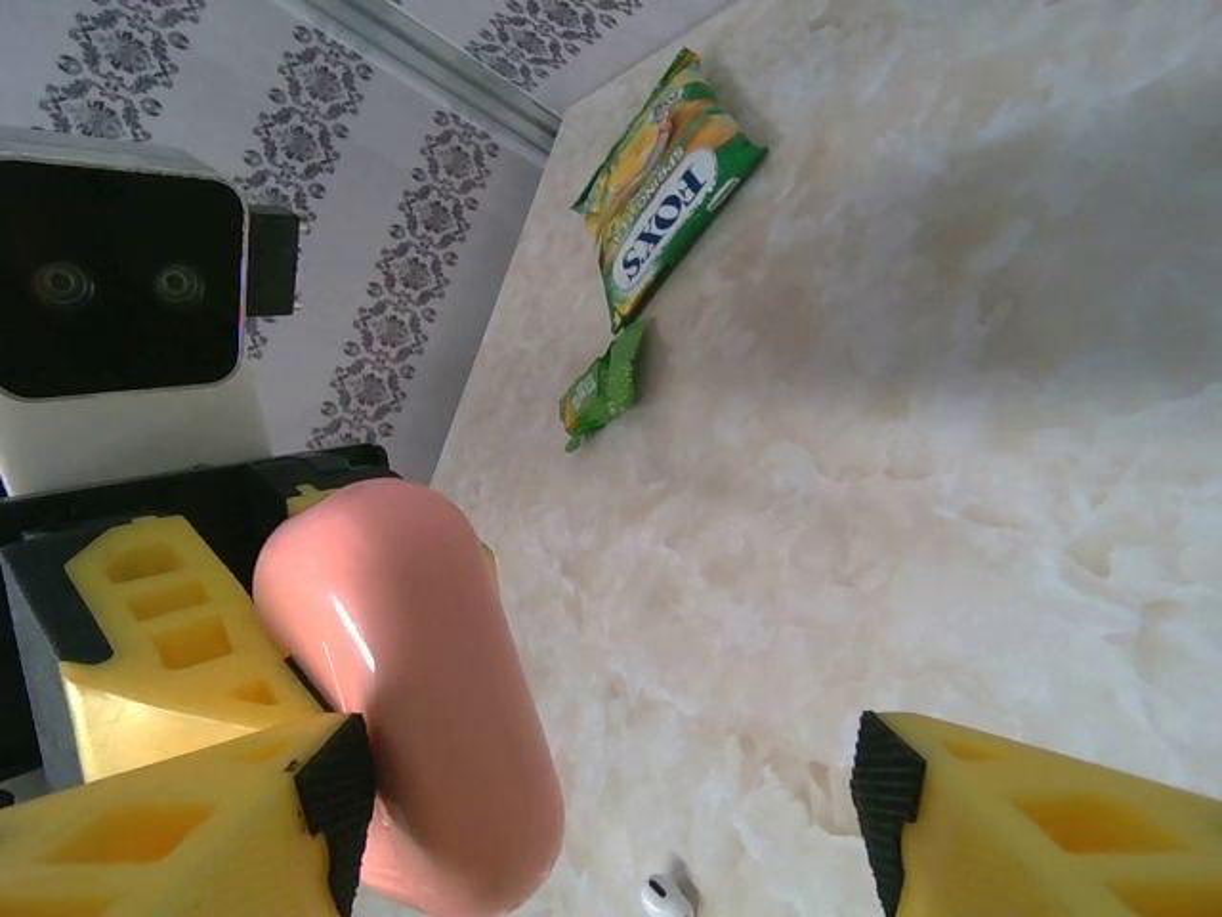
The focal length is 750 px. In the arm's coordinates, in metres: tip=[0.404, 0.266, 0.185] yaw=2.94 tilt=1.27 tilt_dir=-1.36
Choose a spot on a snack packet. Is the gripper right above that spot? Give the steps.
Snack packet: at (600, 396)
Where the gripper would land: (1187, 860)
Error right in the picture ~ -0.197 m
Error up in the picture ~ 0.265 m
Picture right, in the arm's axes = (cos(yaw), sin(yaw)) = (cos(2.94), sin(2.94)) = (-0.980, 0.200)
Picture up, in the arm's axes = (-sin(yaw), cos(yaw)) = (-0.200, -0.980)
Move = error right * picture right + error up * picture up = -0.197 * (-0.980, 0.200) + 0.265 * (-0.200, -0.980) = (0.140, -0.299) m
Goal = tip + move = (0.404, 0.266) + (0.140, -0.299) = (0.544, -0.033) m
Length of the move = sqrt(0.140**2 + (-0.299)**2) = 0.330 m
Lined up (within 0.02 m)? 0.330 >= 0.02, so no
